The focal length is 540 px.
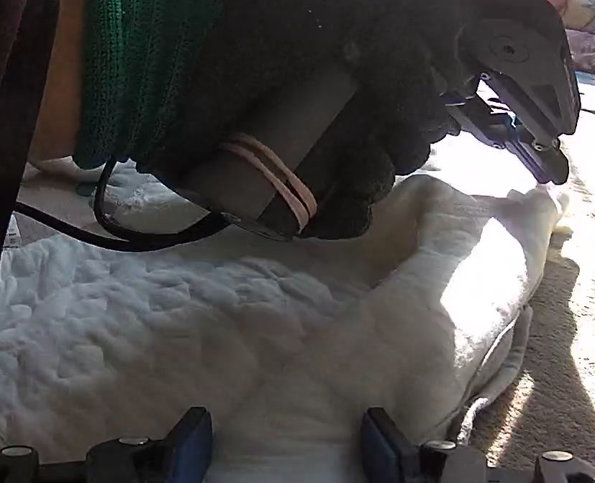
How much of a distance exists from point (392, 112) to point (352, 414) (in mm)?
112

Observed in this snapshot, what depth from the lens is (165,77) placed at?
15.8 cm

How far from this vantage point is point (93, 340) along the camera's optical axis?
197mm

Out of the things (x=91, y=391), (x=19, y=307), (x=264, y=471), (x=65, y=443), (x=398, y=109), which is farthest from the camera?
(x=19, y=307)

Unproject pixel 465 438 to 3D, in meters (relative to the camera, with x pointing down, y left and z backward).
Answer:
(0.058, -0.051, -0.148)

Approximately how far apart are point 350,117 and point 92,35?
0.306 feet

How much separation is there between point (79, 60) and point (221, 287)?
11.3 cm

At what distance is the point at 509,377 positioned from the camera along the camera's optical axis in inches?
6.88

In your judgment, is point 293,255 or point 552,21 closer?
point 552,21

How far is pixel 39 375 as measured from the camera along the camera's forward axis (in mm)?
179

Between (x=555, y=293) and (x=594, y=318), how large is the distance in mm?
25

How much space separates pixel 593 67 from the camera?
101.8 centimetres

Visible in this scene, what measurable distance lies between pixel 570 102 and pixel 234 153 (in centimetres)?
15.0

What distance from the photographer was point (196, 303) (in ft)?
0.71

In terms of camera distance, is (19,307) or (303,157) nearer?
(303,157)

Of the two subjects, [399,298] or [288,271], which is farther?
[288,271]

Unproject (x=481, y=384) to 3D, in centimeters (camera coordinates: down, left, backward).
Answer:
(4.6, -6.1, -16.5)

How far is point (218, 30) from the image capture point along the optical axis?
158mm

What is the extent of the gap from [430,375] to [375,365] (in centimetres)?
1.6

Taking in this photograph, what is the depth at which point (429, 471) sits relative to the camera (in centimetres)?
9.1

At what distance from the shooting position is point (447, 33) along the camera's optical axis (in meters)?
0.20

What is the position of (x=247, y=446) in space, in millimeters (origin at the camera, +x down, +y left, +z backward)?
(52, 13, -130)

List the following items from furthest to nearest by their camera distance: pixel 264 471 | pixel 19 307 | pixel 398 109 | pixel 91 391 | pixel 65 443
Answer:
1. pixel 19 307
2. pixel 398 109
3. pixel 91 391
4. pixel 65 443
5. pixel 264 471
